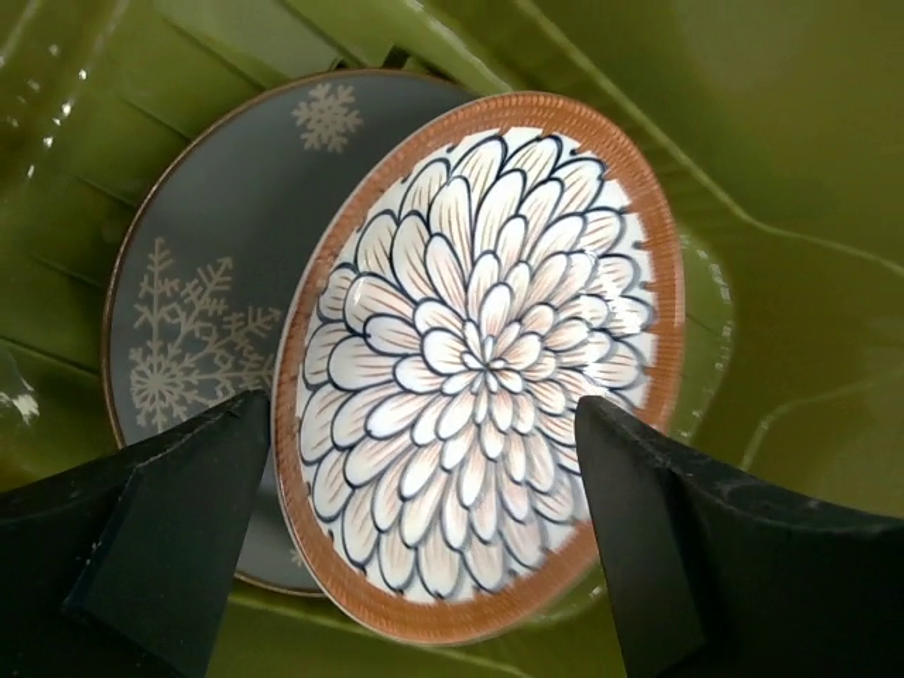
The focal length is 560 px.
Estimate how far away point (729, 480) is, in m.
0.09
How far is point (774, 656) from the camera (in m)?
0.06
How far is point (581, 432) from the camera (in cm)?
14.6
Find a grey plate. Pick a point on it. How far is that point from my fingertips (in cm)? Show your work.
Where the fingertips would meet: at (421, 406), depth ≈ 14.9 cm
Grey plate: at (223, 233), depth ≈ 18.0 cm
Forward = object depth − fingertip depth = 18.0 − 14.9 = 3.1 cm
Right of the fingertips ≈ -6.6 cm
Down from the fingertips ≈ -5.3 cm
Distance = √(forward² + right² + down²) = √(3.1² + (-6.6)² + (-5.3)²) = 9.0 cm
